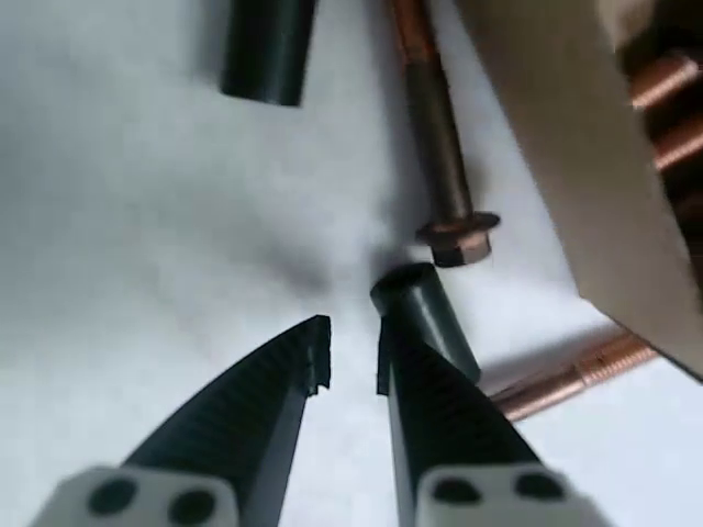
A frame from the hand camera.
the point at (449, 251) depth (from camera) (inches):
4.6
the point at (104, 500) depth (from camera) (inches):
2.8
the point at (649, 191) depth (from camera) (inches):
3.2
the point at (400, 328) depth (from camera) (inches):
4.8
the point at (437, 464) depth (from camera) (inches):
3.2
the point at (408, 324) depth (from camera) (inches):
4.8
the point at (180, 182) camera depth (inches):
4.7
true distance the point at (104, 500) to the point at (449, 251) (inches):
3.2
